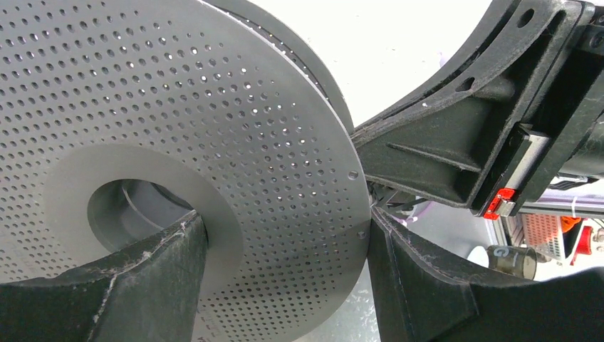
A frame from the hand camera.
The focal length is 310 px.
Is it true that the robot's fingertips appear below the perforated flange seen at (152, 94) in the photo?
yes
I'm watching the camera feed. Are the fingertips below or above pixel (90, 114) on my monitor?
below
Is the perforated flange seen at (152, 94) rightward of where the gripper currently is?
no
